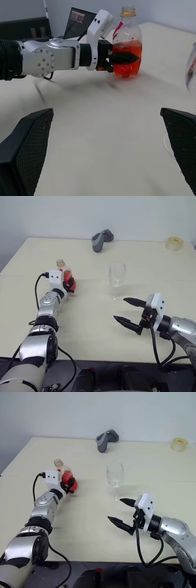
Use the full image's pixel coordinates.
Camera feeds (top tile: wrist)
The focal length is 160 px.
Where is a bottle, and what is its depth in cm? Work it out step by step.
Pixel: (127, 36)
Edge pixels: (112, 42), (141, 42)
Size in the image = 141 − 112 = 29 px
Actual size ≈ 6.3 cm
Distance = focal length × actual size ÷ size in the image = 160 × 6.3 ÷ 29 = 34.8 cm
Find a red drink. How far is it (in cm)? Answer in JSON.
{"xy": [125, 68], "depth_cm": 35.8}
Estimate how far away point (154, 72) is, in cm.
39.8
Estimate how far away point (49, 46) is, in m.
0.285
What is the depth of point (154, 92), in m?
0.333
